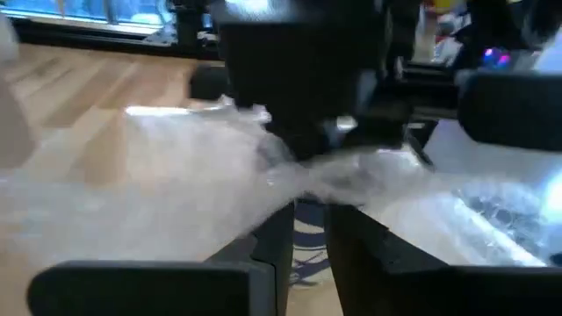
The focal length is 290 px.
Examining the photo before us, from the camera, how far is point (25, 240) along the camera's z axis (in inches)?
8.81

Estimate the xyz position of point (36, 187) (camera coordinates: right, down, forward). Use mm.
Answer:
(-234, 25, 267)

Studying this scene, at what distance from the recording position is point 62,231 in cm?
23.3

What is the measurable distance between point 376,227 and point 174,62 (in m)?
0.563

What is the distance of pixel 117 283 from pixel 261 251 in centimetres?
3.3

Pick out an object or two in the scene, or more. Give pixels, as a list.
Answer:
- bubble wrap [309,179]

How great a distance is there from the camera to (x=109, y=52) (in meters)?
0.552

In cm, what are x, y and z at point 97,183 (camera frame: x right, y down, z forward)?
(-18.4, 2.2, 27.8)

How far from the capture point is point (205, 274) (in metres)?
0.036

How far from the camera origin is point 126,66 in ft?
1.672

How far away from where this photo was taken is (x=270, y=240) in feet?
0.233

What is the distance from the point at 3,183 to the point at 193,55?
0.389 metres

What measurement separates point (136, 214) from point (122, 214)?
14 millimetres

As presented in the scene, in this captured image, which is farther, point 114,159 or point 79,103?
point 79,103

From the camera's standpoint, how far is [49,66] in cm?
47.3

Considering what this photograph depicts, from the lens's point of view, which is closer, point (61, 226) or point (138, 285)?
point (138, 285)

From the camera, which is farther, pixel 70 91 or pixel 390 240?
pixel 70 91

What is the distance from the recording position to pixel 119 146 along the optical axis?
0.330 metres
